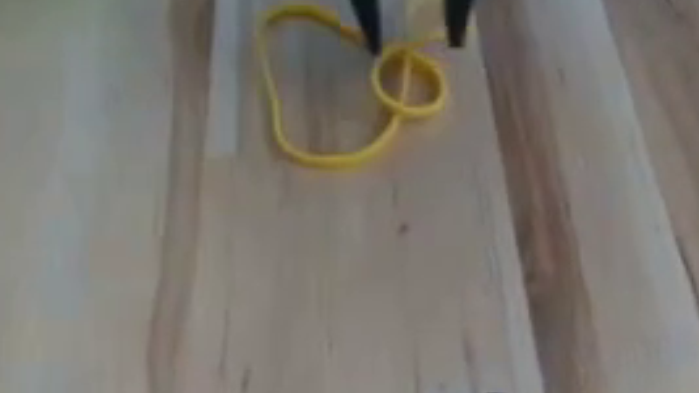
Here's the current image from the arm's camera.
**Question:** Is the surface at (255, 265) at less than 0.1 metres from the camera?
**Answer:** nope

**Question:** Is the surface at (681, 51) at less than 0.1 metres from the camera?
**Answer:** nope

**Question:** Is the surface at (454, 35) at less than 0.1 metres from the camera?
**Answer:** nope

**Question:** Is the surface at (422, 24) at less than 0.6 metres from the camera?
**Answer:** yep

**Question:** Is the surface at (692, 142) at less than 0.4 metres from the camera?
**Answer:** yep

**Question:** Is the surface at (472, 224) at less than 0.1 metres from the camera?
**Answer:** nope

